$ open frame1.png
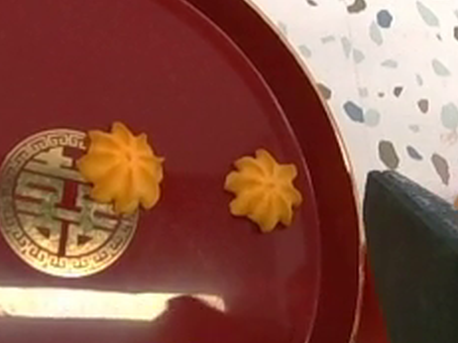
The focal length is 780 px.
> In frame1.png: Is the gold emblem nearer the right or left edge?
Left.
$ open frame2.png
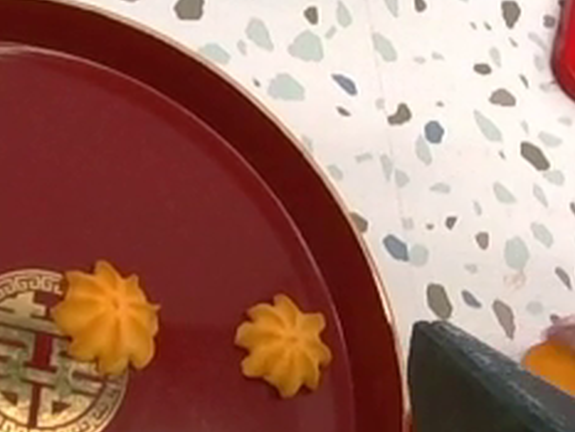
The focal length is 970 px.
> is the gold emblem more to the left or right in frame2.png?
Left.
